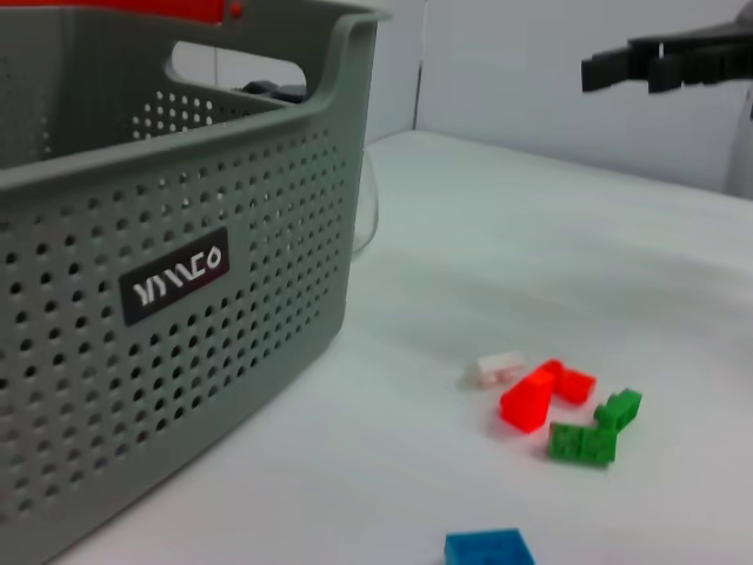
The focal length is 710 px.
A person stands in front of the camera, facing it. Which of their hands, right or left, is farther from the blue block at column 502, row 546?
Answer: right
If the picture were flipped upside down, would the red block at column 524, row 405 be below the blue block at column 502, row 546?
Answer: yes
